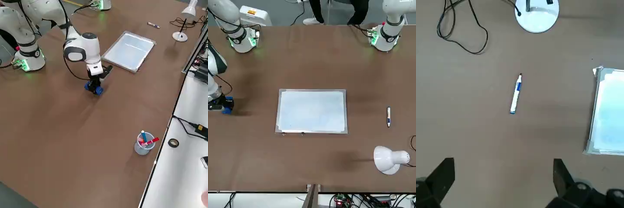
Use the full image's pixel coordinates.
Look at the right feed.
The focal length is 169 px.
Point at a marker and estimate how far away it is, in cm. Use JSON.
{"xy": [516, 94], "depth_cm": 55.2}
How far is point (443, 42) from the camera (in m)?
0.538
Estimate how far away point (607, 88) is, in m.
0.558
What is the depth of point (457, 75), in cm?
55.1
